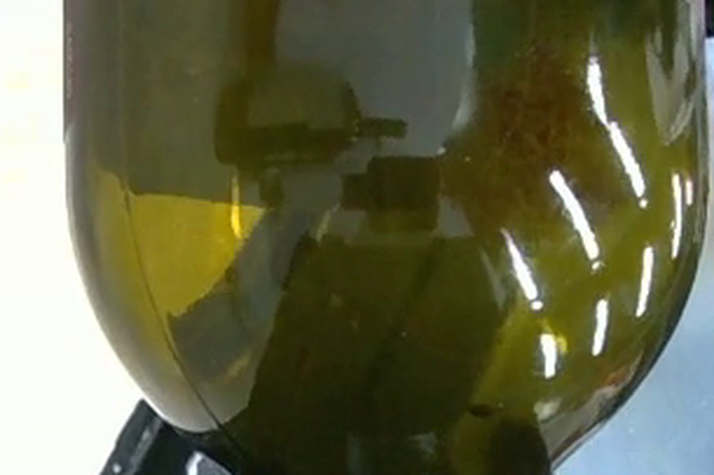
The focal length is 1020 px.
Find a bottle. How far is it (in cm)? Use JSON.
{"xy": [387, 92], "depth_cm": 8.8}
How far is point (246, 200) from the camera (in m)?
0.091
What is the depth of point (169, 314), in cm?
9.6
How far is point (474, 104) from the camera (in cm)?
8.9
